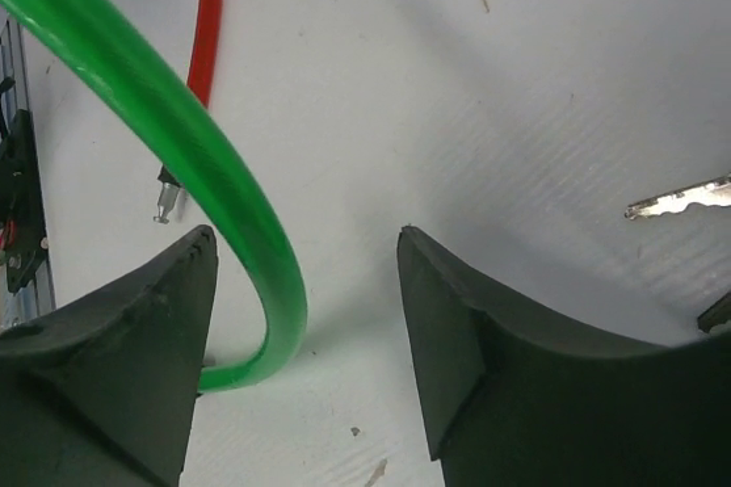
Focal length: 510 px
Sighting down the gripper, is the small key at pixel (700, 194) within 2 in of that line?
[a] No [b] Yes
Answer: [a] No
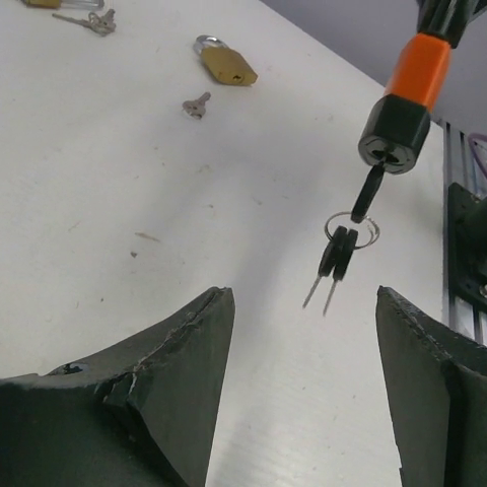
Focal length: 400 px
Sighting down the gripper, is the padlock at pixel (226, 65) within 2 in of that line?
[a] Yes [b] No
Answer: [b] No
